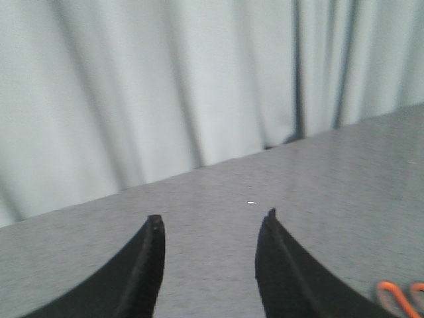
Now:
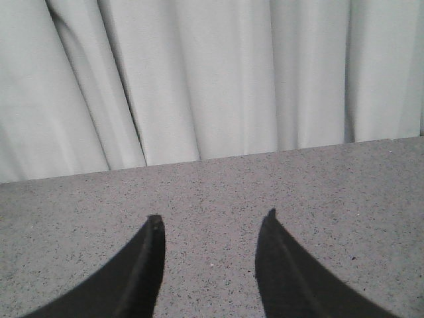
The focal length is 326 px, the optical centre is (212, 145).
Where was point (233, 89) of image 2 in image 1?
[40, 127]
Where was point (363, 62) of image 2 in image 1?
[194, 83]
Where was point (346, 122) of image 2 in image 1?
[191, 147]
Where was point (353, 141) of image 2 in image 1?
[201, 165]
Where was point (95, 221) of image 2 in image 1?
out of view
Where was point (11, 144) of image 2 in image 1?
out of view
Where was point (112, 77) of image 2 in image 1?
out of view
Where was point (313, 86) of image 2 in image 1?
[143, 114]
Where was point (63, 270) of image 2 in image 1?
out of view
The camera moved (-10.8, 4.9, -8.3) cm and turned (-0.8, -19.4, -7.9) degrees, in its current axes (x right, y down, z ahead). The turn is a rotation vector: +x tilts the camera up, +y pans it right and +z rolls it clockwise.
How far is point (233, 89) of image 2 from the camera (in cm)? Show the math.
Same point in image 1: (40, 127)
Lens distortion: small
Corrected for the turn = (40, 127) rotated by (0.8, 19.4, 7.9) degrees = (167, 111)
Disparity in x = 167 − 233 = -66 px
Pixels from centre = 167 − 212 = -45 px
Depth = (focal length × move right − pixels from centre × move ahead) / disparity = (326 × (-10.8) − (-45) × (-8.3)) / (-66) = (-3520.8 − 373.5) / (-66) = -3894.3 / (-66) = 59.0 cm
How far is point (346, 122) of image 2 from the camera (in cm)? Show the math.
Same point in image 1: (191, 147)
Lens distortion: small
Corrected for the turn = (191, 147) rotated by (0.8, 19.4, 7.9) degrees = (304, 147)
Disparity in x = 304 − 346 = -42 px
Pixels from centre = 304 − 212 = 92 px
Depth = (focal length × move right − pixels from centre × move ahead) / disparity = (326 × (-10.8) − 92 × (-8.3)) / (-42) = (-3520.8 − (-763.6)) / (-42) = -2757.2 / (-42) = 65.6 cm
